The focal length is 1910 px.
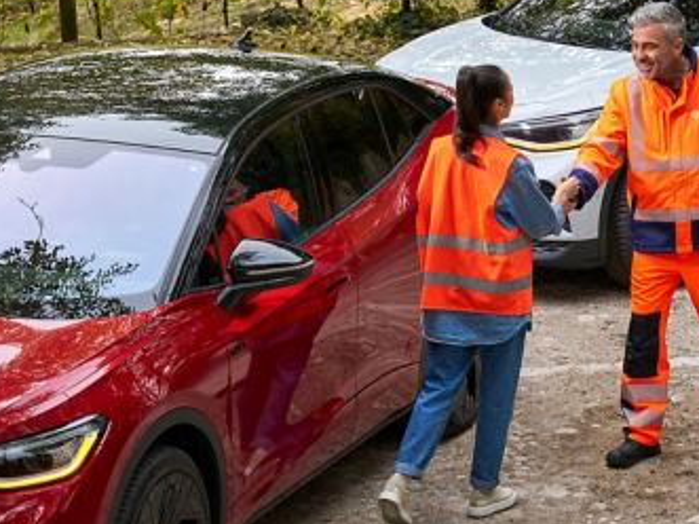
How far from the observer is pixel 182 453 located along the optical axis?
604cm

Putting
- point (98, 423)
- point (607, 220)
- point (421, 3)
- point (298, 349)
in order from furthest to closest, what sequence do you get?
1. point (421, 3)
2. point (607, 220)
3. point (298, 349)
4. point (98, 423)

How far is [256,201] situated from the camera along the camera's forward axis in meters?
6.78

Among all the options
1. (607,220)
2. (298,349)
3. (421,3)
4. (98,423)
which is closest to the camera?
(98,423)

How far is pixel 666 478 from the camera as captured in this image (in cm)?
760

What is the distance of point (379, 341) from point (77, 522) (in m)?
2.13

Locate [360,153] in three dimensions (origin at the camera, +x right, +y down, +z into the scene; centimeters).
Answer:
(4, -43, 753)

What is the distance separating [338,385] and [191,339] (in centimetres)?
109

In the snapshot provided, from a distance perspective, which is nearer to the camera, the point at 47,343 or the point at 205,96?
the point at 47,343

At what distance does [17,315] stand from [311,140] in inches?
61.7

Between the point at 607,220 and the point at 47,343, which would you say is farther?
the point at 607,220

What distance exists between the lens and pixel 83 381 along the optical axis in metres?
5.71

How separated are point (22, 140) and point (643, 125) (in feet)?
7.95

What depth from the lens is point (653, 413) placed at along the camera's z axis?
7.73 metres

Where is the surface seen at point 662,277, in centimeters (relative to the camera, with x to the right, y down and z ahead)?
(126, 6, 764)

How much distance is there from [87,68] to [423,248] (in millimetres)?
1631

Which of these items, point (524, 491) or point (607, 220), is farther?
point (607, 220)

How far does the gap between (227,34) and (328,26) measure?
3.41ft

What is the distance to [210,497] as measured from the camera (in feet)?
20.7

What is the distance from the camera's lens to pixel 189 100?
717 cm

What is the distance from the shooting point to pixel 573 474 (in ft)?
25.3

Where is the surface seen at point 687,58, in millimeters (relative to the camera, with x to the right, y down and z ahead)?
(1339, -809, 7546)

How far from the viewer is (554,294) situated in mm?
10249
